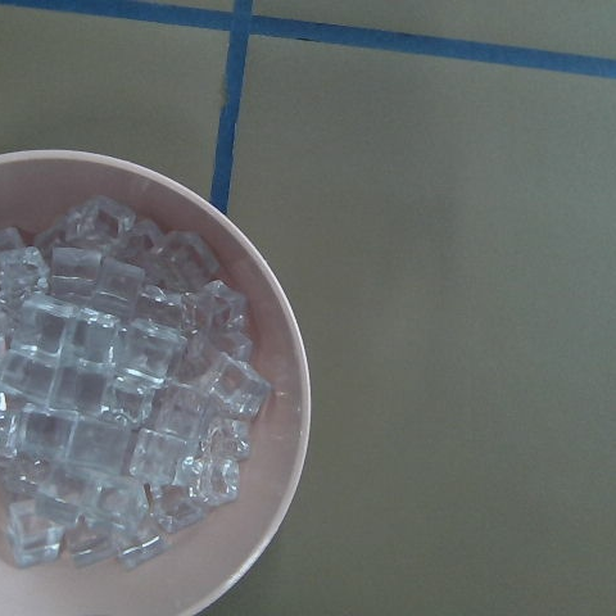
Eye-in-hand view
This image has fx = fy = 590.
Where would you grab the ice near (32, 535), its right or left side, to pull it in toward the middle of the image?
[A] left [B] right
=> B
Which side of the image, right or left, is nearer to the ice?
[A] right [B] left
=> B
